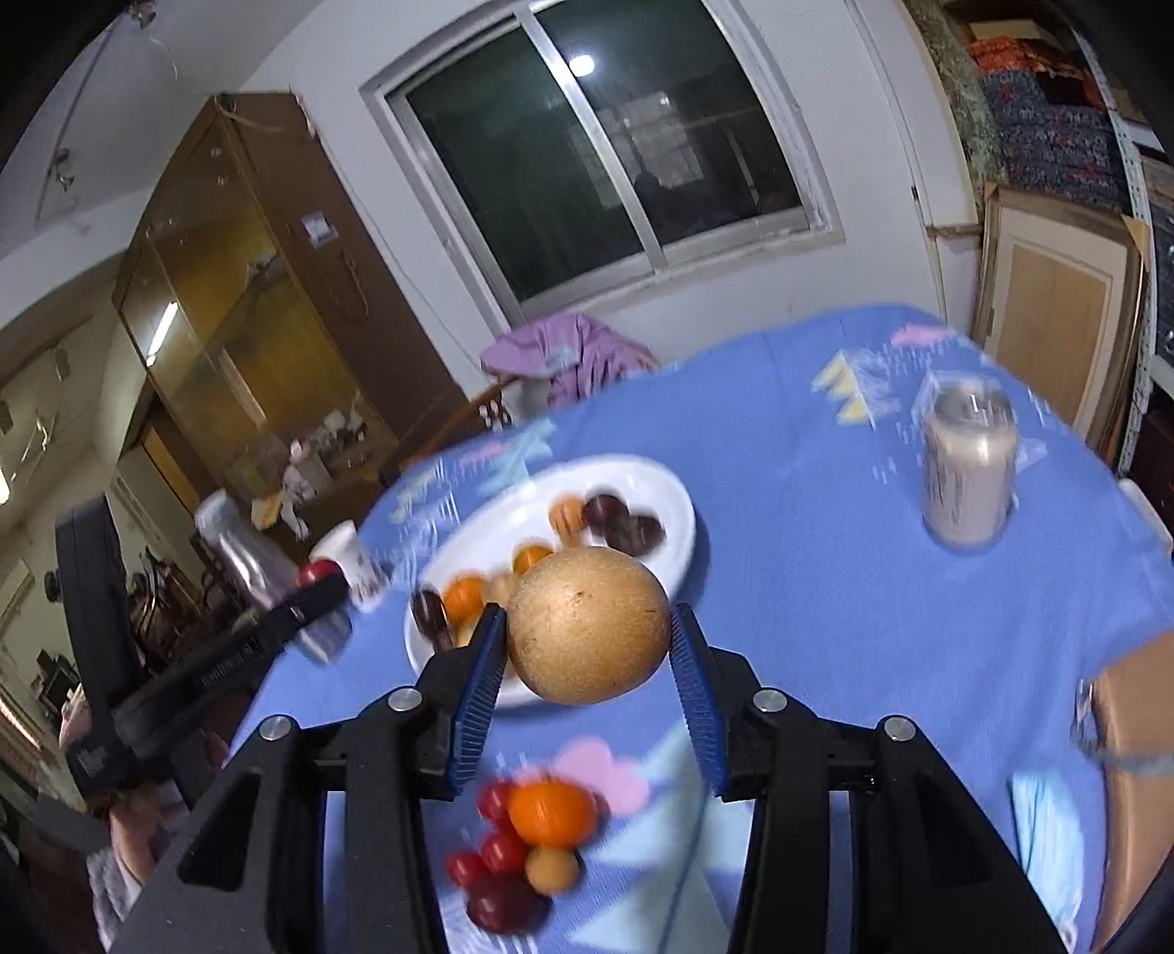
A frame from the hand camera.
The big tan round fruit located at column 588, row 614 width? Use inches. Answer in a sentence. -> The big tan round fruit located at column 588, row 614 measures 1.6 inches across.
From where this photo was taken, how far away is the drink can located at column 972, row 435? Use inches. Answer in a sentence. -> The camera sees the drink can located at column 972, row 435 at a depth of 7.0 inches.
